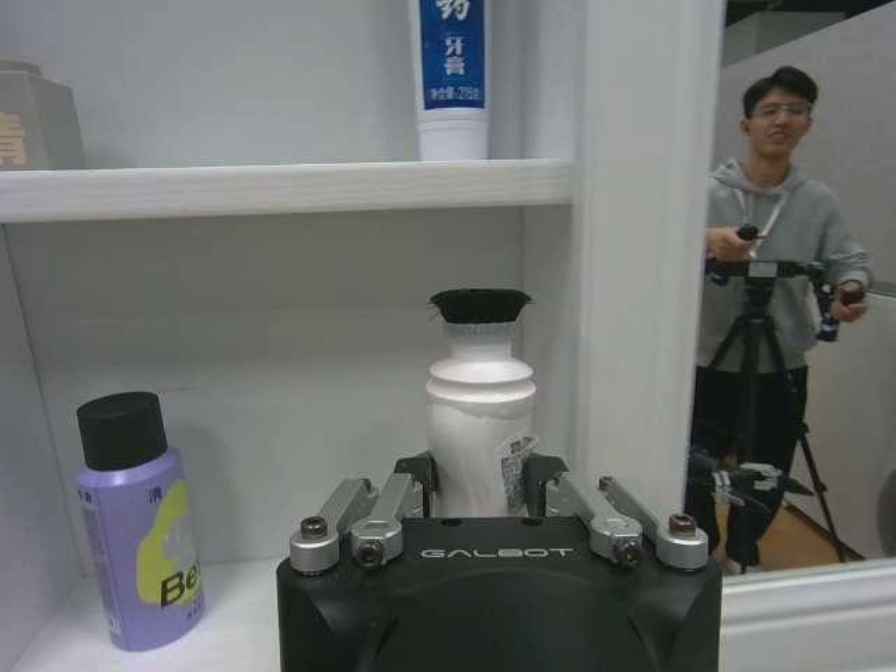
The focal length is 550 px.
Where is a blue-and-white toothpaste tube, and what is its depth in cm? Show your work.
Pixel: (451, 77)
Edge pixels: (418, 81), (486, 79)
Span in the image = √((486 - 418)² + (81 - 79)²) = 68 px
True span ≈ 2.9 cm
Depth = focal length · true span / span in the image = 550 · 2.9 / 68 = 23.5 cm
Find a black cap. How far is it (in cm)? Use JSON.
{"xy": [122, 431], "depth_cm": 22.8}
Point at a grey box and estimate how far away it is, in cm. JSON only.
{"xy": [31, 118], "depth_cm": 19.5}
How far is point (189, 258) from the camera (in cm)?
27.3
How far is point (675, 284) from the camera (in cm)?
20.0
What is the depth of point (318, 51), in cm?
25.5
